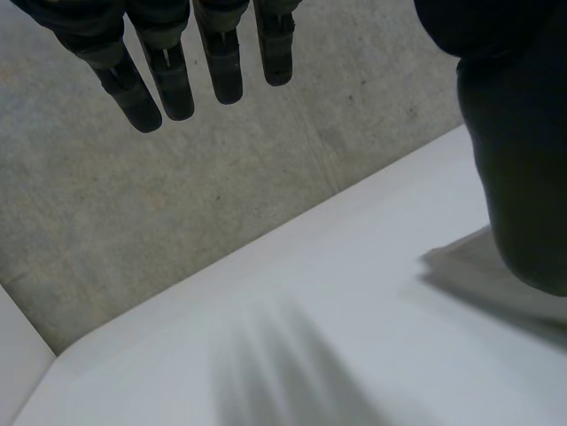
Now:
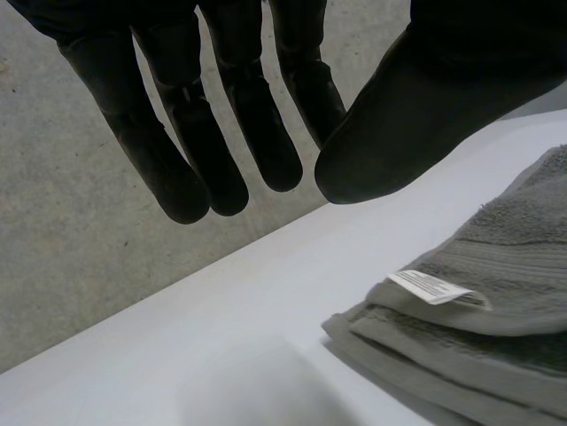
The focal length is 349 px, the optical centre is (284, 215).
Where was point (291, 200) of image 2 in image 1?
[372, 151]
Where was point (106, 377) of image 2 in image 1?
[225, 311]
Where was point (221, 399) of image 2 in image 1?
[352, 321]
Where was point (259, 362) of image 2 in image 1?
[381, 290]
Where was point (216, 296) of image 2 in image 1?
[313, 242]
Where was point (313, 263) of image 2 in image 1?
[410, 206]
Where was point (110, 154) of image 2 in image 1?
[200, 112]
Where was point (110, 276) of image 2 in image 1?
[205, 229]
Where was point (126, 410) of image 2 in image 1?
[257, 334]
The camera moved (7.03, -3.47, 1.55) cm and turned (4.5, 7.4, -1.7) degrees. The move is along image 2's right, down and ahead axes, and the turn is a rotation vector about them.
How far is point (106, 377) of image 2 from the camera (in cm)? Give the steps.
In image 1: (225, 311)
Lens distortion: small
Without the rotation = (225, 311) rotated by (-4.5, -7.4, 1.7) degrees = (172, 342)
Shift in x = 172 - 106 = 66 px
Pixels from centre = 172 - 284 = -112 px
Depth = (focal length * move right - pixels from centre * move ahead) / shift = (349 * 7.03 - (-112) * 1.55) / 66 = (2453.47 - (-173.6)) / 66 = 2627.07 / 66 = 39.8 cm
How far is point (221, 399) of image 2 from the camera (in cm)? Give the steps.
In image 1: (352, 321)
Lens distortion: small
Without the rotation = (352, 321) rotated by (-4.5, -7.4, 1.7) degrees = (304, 351)
Shift in x = 304 - 221 = 83 px
Pixels from centre = 304 - 284 = 20 px
Depth = (focal length * move right - pixels from centre * move ahead) / shift = (349 * 7.03 - 20 * 1.55) / 83 = (2453.47 - 31) / 83 = 2422.47 / 83 = 29.2 cm
